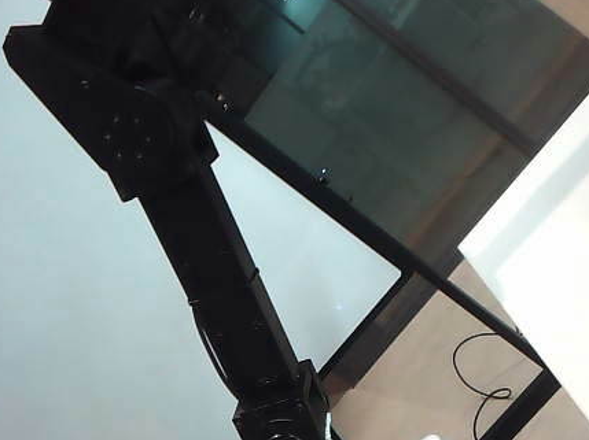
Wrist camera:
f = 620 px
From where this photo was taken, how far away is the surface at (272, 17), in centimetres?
285.6
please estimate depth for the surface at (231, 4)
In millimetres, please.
2865
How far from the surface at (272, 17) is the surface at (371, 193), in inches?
36.0
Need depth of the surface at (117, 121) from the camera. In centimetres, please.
39.7
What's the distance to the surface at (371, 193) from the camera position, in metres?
2.966
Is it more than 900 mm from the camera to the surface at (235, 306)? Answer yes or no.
no
